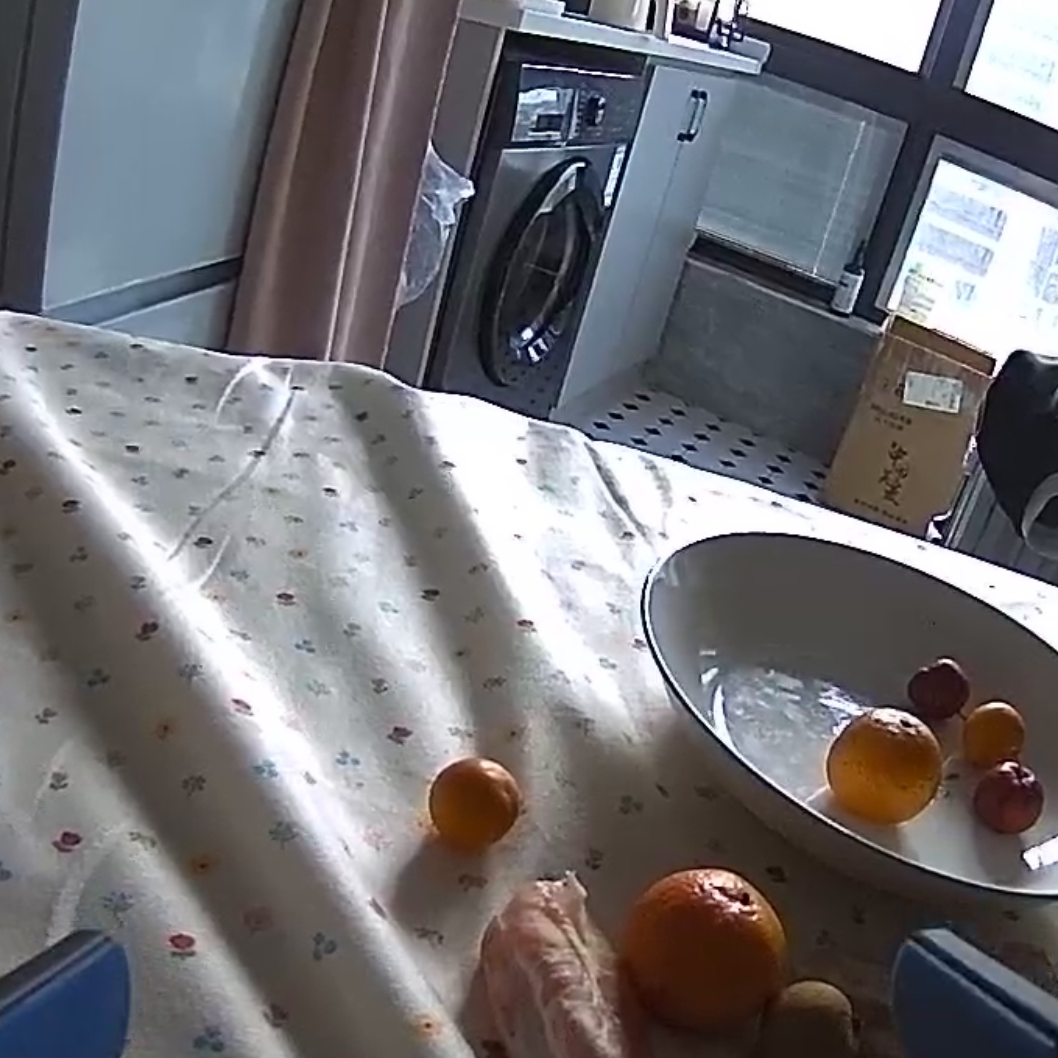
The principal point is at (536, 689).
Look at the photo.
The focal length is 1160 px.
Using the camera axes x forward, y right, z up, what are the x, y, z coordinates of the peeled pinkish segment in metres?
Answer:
(0.261, 0.010, -0.078)
